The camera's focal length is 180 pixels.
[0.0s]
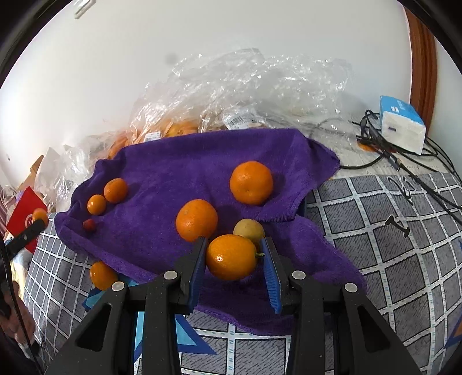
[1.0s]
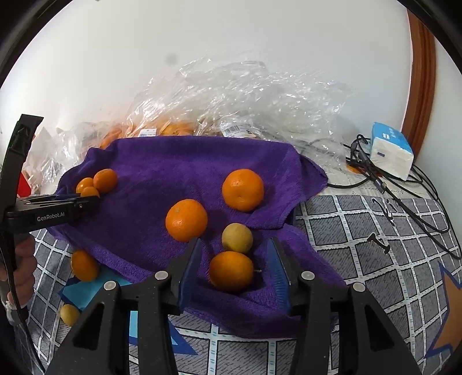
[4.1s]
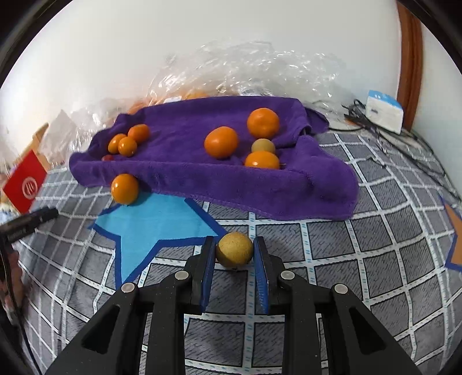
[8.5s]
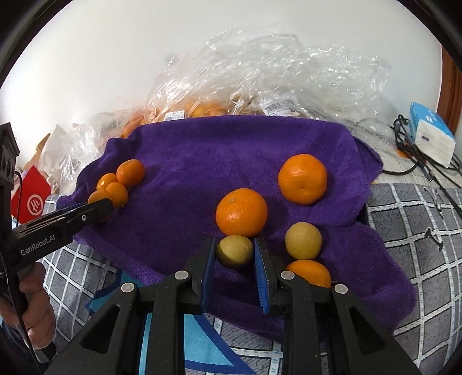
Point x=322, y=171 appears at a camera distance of 0.127 m.
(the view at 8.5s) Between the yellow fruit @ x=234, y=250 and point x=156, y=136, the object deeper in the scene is point x=156, y=136.
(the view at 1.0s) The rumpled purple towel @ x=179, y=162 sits 0.264 m from the camera.
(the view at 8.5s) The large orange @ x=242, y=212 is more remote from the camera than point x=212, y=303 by 0.036 m.
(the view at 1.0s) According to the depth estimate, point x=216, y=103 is 0.307 m from the camera.
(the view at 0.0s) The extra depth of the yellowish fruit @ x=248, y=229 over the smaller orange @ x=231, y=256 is 0.036 m.
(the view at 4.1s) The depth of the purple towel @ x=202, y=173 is 0.149 m.
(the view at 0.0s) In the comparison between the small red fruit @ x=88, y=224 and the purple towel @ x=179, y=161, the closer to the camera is the small red fruit.
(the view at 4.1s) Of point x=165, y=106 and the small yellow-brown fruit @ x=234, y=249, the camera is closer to the small yellow-brown fruit @ x=234, y=249.
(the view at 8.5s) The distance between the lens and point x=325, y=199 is 0.137 m.
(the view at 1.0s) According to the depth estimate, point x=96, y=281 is 0.127 m from the camera.
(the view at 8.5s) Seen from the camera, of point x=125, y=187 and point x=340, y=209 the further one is point x=125, y=187.
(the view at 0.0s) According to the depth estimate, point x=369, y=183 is 0.160 m from the camera.
